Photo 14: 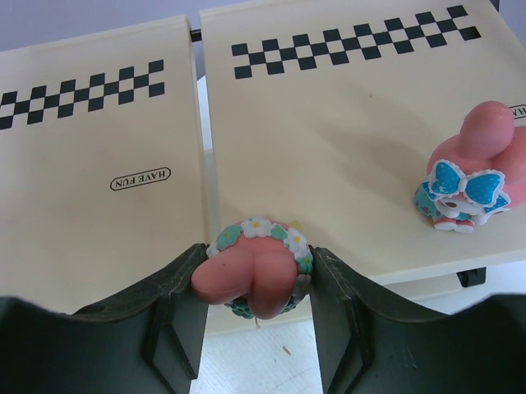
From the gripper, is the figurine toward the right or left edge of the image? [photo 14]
right

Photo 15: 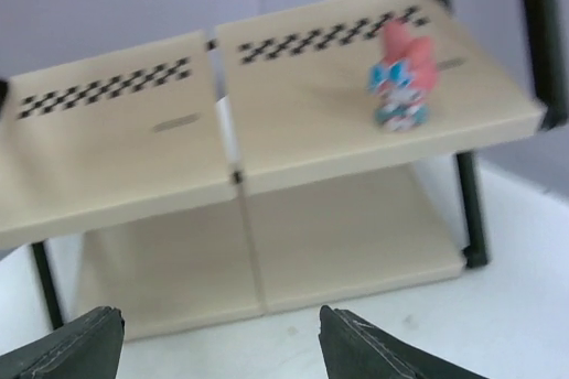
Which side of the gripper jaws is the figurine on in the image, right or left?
right

